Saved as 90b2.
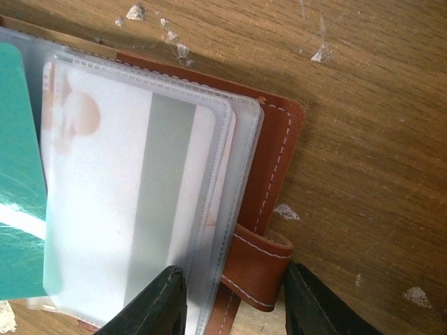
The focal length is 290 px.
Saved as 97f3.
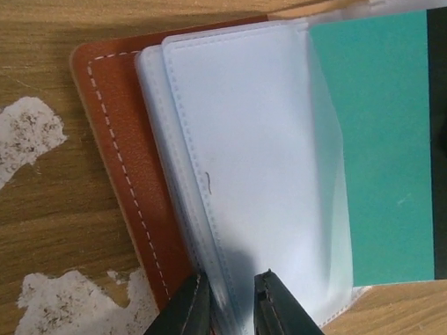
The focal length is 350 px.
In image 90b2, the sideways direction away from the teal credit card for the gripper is right.
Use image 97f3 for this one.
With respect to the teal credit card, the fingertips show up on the left side of the frame.
